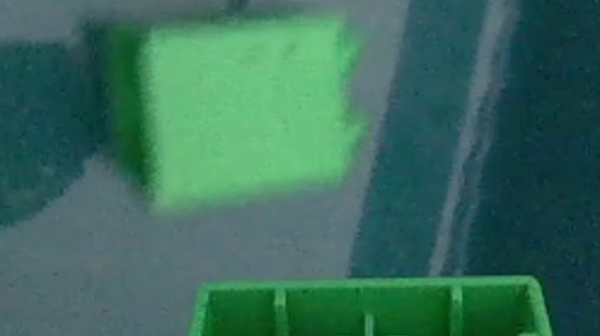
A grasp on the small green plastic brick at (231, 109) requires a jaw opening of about 3.2 cm.
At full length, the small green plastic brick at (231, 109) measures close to 4.7 cm.
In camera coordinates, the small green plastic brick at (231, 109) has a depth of 17.0 cm.
